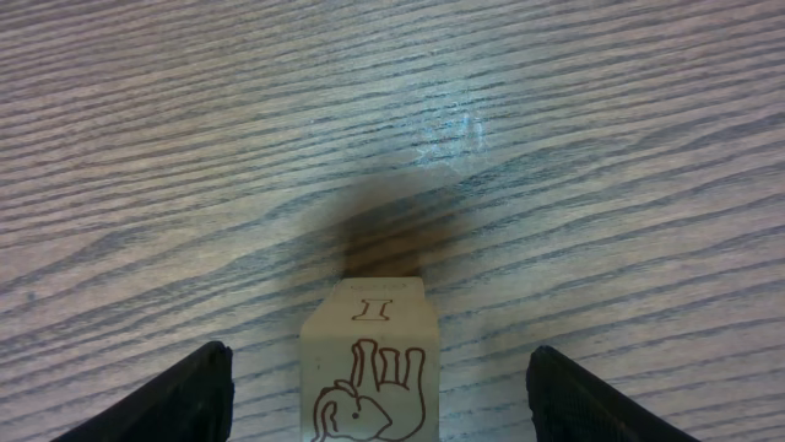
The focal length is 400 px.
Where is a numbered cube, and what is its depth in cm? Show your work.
Location: (369, 335)
Opposite edges: (301, 359), (438, 359)
Size in the image = 438 - 301 = 137 px
True size ≈ 3.0 cm
Depth = focal length · true size / size in the image = 400 · 3.0 / 137 = 8.8 cm
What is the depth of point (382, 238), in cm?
14.5
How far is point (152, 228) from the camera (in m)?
0.149
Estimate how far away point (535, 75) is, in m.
0.139
